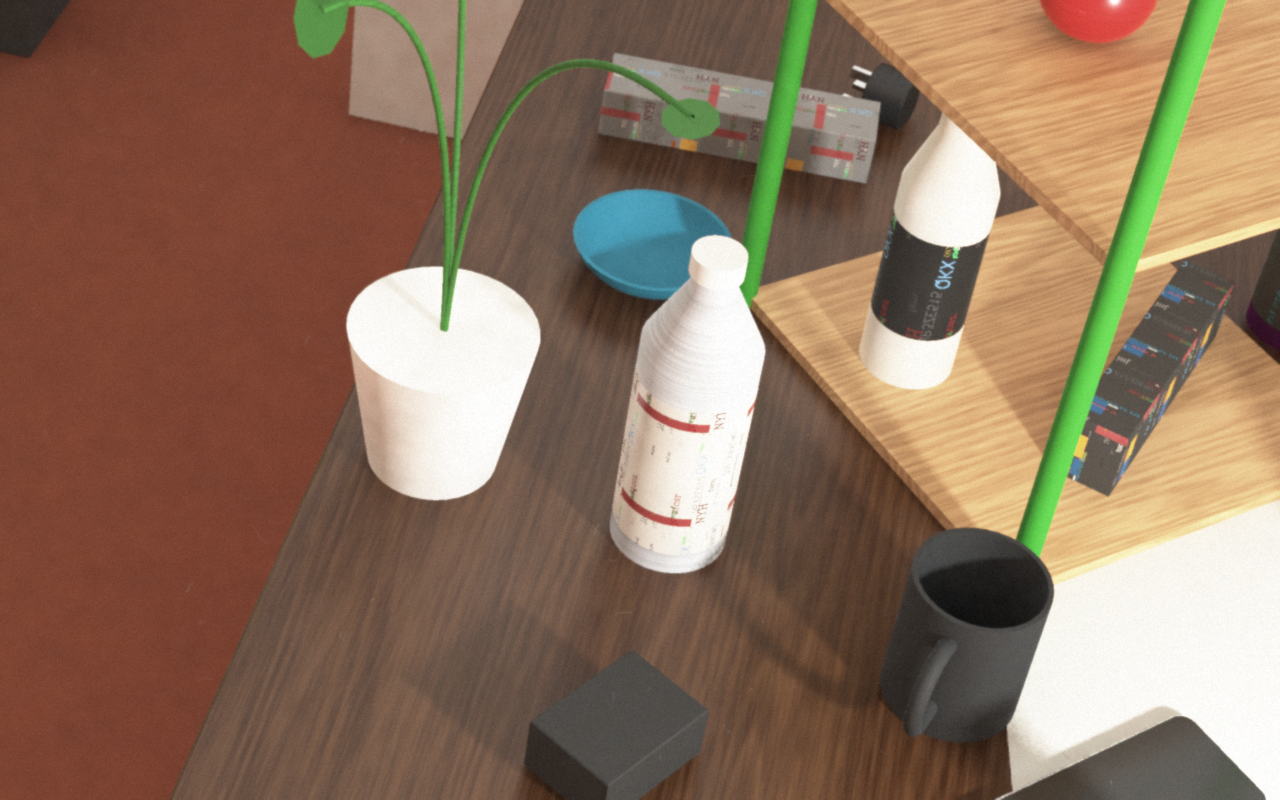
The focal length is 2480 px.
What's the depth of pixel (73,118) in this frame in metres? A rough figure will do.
2.8
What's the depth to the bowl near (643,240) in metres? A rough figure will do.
1.6
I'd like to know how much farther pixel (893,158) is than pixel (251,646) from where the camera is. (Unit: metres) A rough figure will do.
0.4
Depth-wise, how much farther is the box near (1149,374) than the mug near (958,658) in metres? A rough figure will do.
0.2
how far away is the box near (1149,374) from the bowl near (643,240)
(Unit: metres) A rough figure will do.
0.3
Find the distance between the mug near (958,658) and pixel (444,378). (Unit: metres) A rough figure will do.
0.3
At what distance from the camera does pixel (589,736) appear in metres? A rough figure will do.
1.3
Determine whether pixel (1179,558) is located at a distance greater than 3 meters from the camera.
nope
